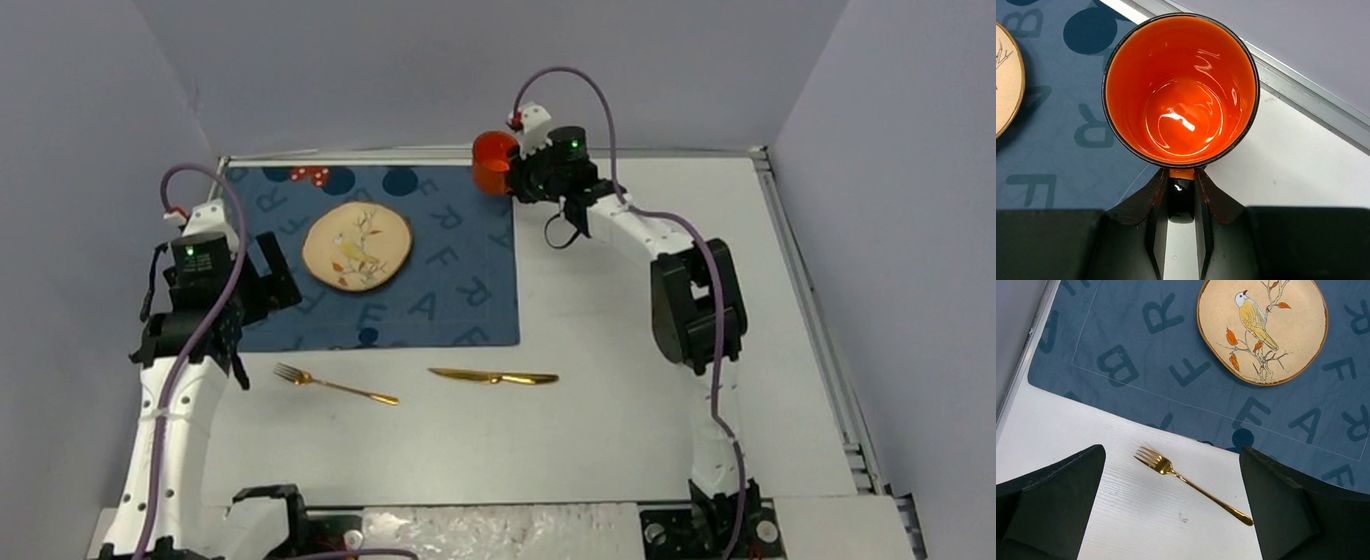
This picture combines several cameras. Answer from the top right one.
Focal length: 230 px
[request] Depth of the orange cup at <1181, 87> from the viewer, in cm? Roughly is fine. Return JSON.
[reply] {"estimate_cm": 17}
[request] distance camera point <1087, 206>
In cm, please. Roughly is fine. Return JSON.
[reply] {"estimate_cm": 24}
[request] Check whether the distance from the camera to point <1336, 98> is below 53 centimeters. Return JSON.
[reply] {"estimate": true}
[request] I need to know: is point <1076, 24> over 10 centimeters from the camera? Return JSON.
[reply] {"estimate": true}
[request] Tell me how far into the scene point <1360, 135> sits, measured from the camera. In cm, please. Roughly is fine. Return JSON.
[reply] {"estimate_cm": 27}
